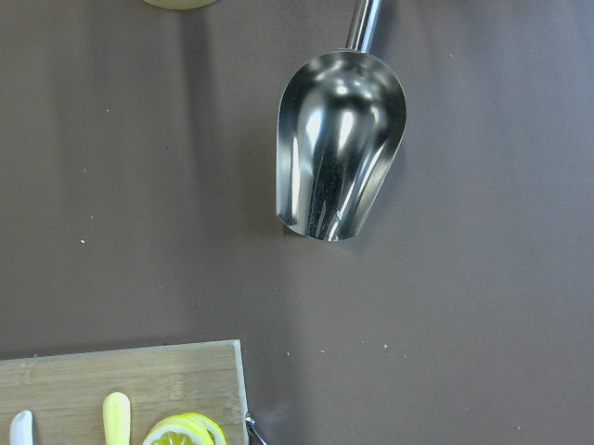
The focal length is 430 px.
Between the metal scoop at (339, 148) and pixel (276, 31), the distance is 4.9 inches.
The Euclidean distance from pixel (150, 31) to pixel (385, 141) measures 9.2 inches.
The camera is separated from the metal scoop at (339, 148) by 13.2 inches.
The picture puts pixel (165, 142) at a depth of 14.9 inches.
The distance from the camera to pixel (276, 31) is 14.6 inches.
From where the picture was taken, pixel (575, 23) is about 13.7 inches away.
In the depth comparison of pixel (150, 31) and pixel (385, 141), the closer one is pixel (385, 141).
